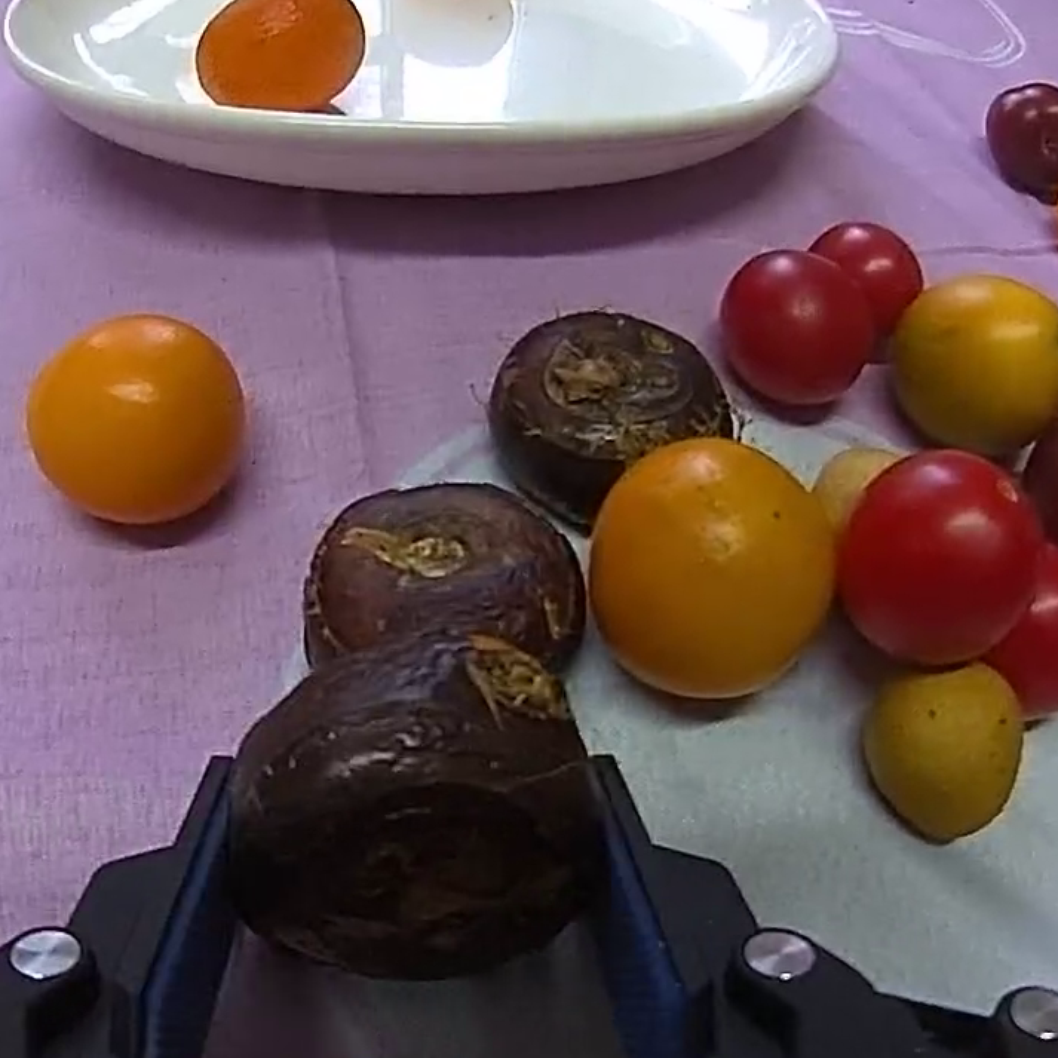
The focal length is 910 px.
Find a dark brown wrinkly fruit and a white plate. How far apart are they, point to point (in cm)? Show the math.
Dark brown wrinkly fruit: at (417, 830), depth ≈ 9.1 cm
White plate: at (598, 67), depth ≈ 24.8 cm
Gap in the image plane ≈ 18.9 cm
Depth gap = 24.8 - 9.1 = 15.7 cm
Straight-line distance = √(gap in the image plane² + depth gap²) = √(18.9² + 15.7²) = 24.6 cm
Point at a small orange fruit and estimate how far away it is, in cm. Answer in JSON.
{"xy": [285, 46], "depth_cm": 19.5}
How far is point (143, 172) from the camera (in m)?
0.22
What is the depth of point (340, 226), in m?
0.20
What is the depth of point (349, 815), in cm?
9.1
